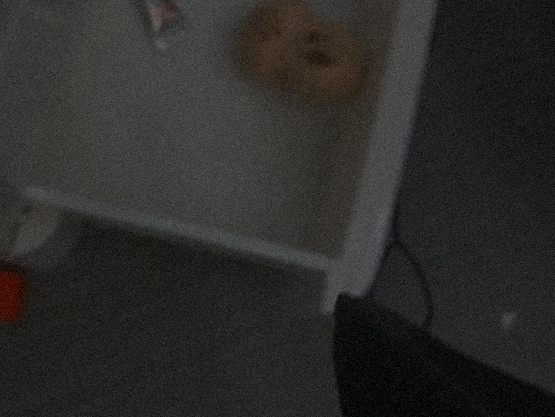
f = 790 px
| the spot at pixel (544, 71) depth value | 47.1 centimetres. |
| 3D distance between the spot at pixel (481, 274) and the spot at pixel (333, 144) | 13.8 centimetres. |
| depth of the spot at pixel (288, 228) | 35.3 centimetres. |
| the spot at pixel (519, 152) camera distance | 46.1 centimetres. |
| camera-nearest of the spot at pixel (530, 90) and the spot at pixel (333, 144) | The spot at pixel (333, 144). |
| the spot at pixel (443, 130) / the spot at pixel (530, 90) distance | 5.6 centimetres. |
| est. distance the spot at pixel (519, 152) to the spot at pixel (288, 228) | 17.2 centimetres. |
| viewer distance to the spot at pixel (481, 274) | 44.7 centimetres. |
